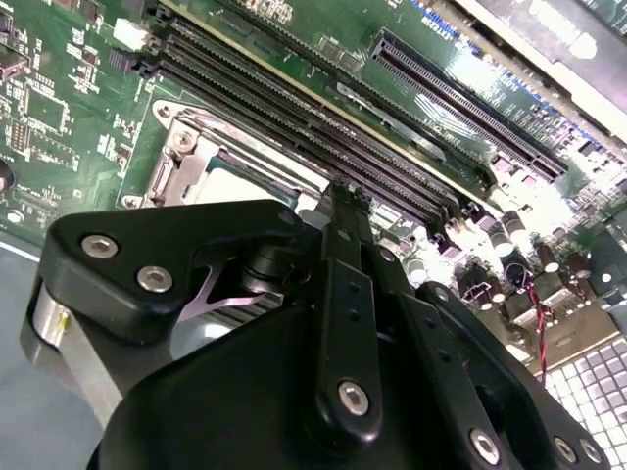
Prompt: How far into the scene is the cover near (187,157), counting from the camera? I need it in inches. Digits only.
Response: 6

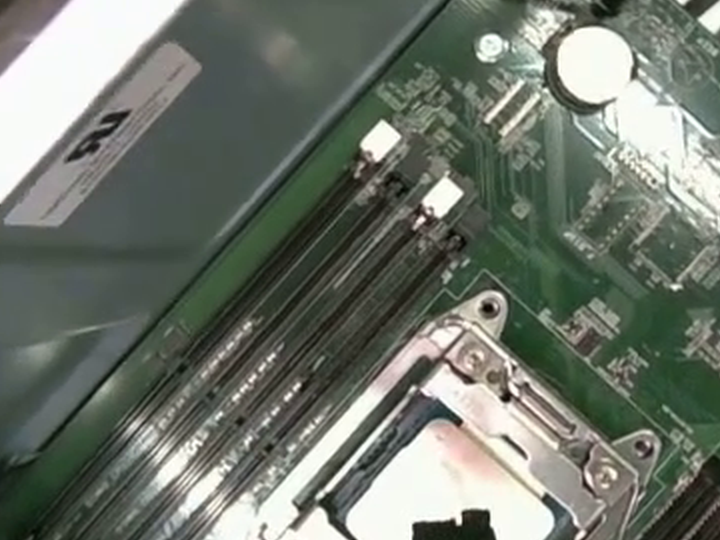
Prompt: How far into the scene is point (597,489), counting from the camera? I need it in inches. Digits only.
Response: 8

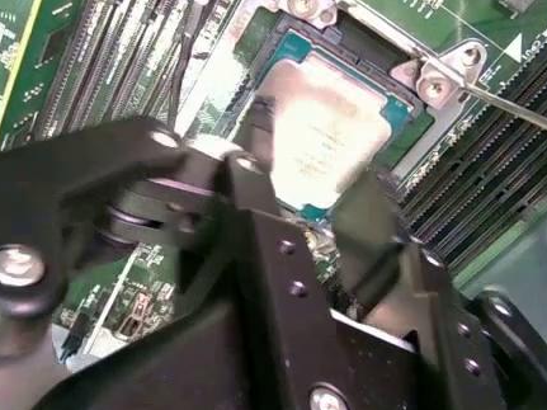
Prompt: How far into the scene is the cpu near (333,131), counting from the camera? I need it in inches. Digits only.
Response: 6

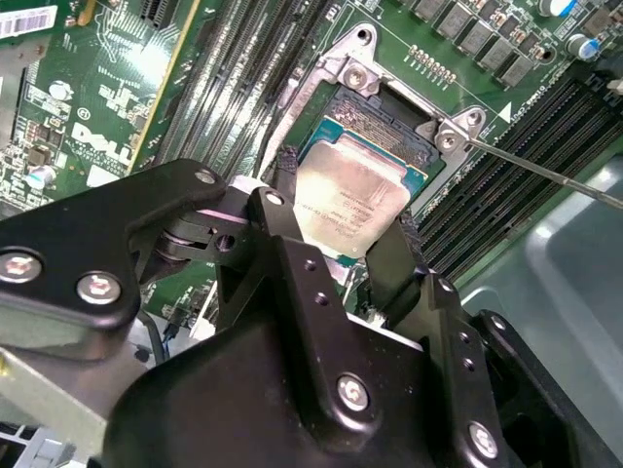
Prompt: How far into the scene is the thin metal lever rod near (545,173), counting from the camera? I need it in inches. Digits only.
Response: 5

